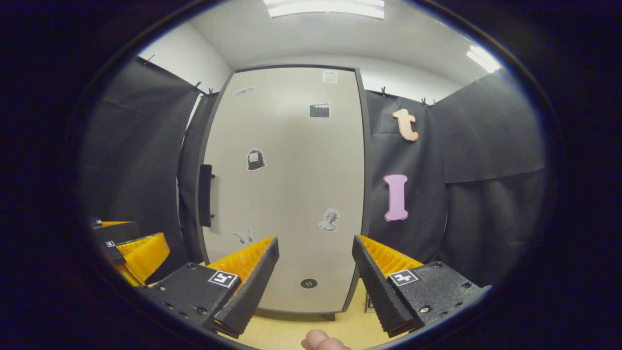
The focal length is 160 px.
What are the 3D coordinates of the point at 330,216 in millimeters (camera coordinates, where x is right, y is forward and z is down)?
(34, 277, 76)

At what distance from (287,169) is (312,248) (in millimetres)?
176

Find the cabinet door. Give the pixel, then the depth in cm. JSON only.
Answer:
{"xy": [287, 184], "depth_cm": 28.2}

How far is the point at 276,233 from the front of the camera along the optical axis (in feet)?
0.903

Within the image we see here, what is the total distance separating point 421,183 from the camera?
2.281 feet

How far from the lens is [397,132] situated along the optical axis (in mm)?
697

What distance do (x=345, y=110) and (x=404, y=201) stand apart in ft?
2.120

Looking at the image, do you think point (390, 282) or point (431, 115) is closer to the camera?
point (390, 282)

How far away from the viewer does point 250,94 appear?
0.297 meters

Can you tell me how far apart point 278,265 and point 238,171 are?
22.9 cm

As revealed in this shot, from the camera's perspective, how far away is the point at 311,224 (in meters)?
0.277

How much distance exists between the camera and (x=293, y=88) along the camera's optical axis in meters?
0.298

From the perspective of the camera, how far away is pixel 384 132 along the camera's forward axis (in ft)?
2.286

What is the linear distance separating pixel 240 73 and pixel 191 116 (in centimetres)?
80.7

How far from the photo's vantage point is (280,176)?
28.3 centimetres

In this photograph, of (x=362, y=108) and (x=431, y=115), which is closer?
(x=362, y=108)

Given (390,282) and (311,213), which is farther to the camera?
(311,213)

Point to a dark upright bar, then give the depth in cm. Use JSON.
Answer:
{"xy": [205, 195], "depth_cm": 25.5}

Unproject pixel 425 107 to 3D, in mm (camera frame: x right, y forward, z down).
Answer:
(719, 699, -517)
